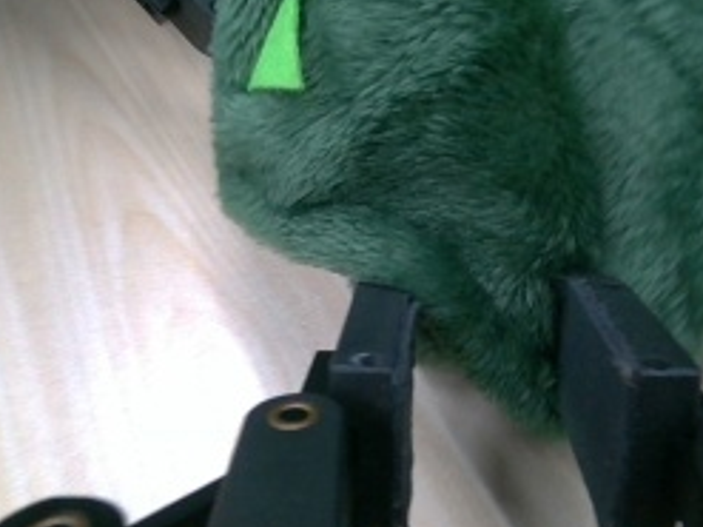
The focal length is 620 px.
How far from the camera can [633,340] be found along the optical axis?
70mm

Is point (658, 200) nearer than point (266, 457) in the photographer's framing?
No

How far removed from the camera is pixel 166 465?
14.2 centimetres

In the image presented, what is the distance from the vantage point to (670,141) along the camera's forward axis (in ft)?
0.31

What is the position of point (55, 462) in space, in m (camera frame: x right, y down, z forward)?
(-0.067, 0.046, 0.150)

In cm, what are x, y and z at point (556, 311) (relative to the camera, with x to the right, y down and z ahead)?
(3.1, 0.7, 9.1)

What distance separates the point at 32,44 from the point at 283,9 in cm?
17.0

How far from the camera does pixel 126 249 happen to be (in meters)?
0.17

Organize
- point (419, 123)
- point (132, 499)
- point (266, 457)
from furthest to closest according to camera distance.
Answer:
point (132, 499) > point (419, 123) > point (266, 457)

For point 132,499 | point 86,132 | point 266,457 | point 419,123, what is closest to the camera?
point 266,457

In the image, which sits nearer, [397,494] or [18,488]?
[397,494]

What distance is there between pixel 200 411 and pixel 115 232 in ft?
0.20

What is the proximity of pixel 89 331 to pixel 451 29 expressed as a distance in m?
0.13

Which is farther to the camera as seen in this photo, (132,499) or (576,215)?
(132,499)

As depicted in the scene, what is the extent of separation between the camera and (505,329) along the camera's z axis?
0.09 metres

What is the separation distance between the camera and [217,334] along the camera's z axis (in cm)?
15.4

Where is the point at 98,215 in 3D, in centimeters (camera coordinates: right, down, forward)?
(-7.0, -1.4, 18.4)

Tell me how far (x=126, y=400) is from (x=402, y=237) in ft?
0.31

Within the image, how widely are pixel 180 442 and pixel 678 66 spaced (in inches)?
4.93

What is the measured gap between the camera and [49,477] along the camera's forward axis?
0.15 m

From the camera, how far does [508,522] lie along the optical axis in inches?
4.58

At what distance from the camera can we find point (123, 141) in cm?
19.6

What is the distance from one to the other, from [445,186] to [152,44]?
162 millimetres
